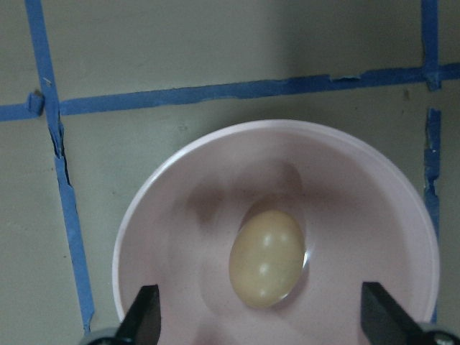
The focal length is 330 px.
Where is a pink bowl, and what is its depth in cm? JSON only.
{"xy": [360, 212], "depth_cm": 18.9}
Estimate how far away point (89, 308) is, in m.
0.235
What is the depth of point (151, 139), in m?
0.213
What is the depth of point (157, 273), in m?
0.187
